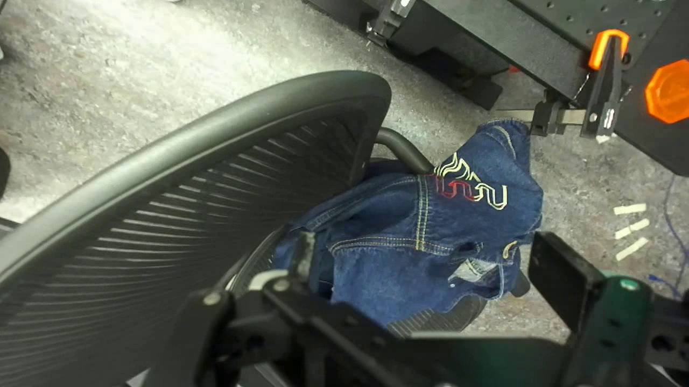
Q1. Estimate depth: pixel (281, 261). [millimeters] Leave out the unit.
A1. 787

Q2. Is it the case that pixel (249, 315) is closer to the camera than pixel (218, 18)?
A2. yes

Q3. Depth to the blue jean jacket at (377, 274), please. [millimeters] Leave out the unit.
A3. 457

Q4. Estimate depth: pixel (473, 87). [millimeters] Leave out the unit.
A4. 1105

